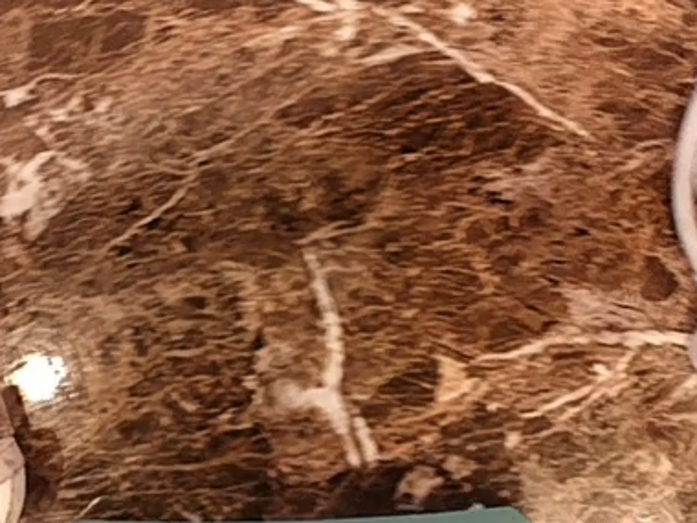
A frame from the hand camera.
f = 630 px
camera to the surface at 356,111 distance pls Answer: 20 centimeters
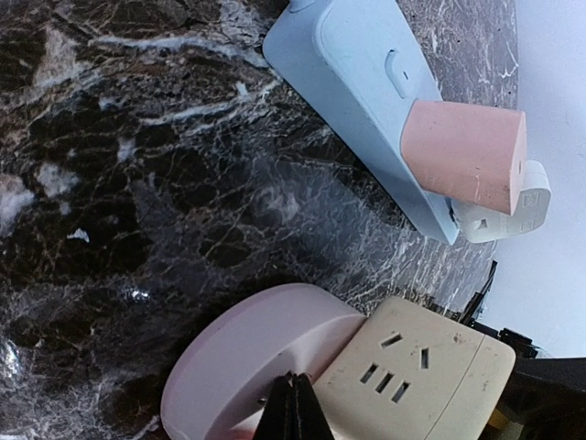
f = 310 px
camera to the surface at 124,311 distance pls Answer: 8 centimeters
